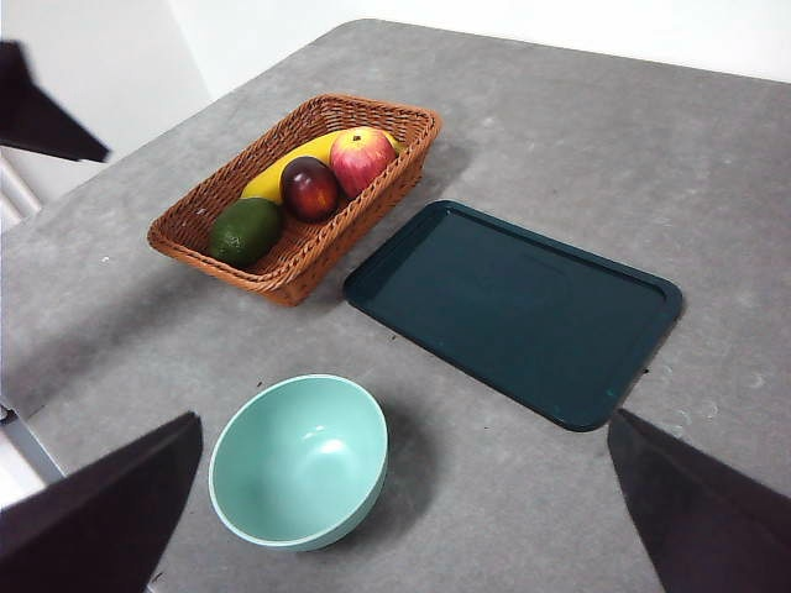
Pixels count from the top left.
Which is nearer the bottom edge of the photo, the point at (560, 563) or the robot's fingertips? the point at (560, 563)
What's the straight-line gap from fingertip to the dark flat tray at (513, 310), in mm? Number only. 368
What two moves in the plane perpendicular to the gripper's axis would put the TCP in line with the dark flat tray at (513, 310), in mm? 93 right, then 114 down
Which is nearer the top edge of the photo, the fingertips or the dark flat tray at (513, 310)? the dark flat tray at (513, 310)
